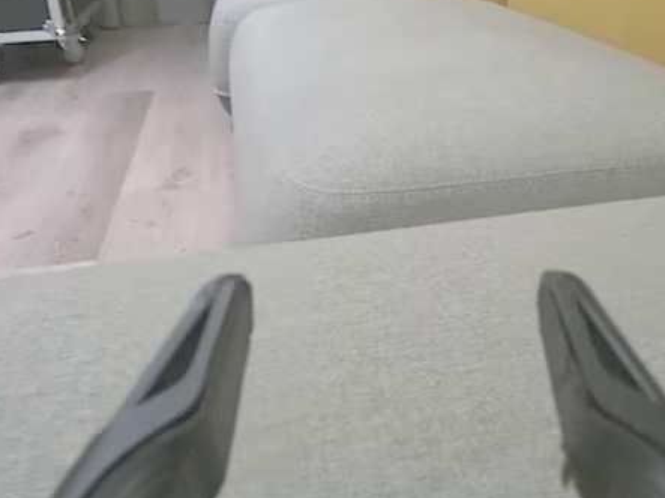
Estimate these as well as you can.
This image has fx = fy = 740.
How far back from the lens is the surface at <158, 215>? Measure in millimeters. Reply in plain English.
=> The depth of the surface at <158, 215> is 1465 mm.
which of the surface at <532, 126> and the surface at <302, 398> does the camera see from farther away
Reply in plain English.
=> Ranking the surface at <532, 126> and the surface at <302, 398> by depth, the farther comes out as the surface at <532, 126>.
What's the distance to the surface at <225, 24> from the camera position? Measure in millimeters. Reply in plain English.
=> Along the camera's viewing axis, the surface at <225, 24> is 1754 mm out.
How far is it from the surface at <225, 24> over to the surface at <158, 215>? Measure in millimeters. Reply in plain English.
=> Between the surface at <225, 24> and the surface at <158, 215>, the distance is 555 mm.
